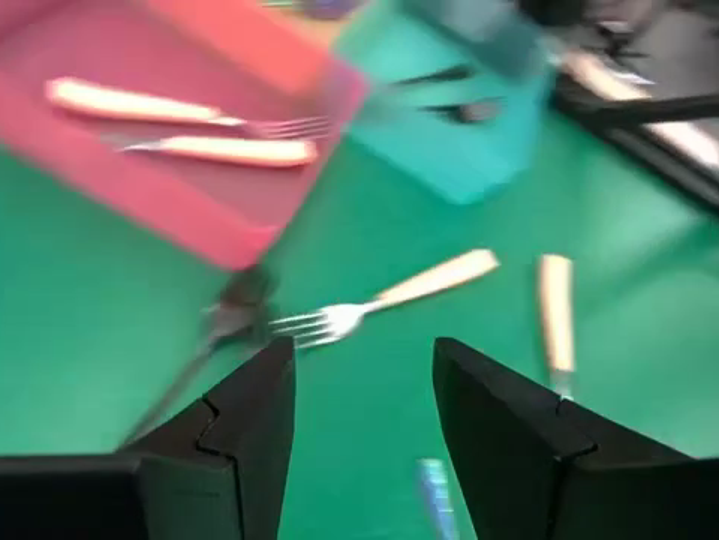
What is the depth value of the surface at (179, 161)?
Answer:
Roughly 34.9 cm
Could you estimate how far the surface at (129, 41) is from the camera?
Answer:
Roughly 38.2 cm
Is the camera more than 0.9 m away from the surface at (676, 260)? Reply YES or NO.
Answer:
NO
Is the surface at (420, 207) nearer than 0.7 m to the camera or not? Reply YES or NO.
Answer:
YES
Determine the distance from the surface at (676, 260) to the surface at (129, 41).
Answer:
Roughly 59.0 cm
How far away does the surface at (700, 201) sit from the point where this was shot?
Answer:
Roughly 63.3 cm
